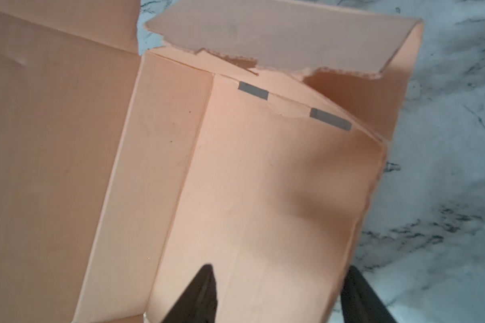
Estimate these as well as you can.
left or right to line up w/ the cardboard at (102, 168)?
left
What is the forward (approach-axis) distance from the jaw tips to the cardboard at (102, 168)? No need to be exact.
4 centimeters
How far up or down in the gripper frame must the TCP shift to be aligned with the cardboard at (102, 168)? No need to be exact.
2 centimeters up
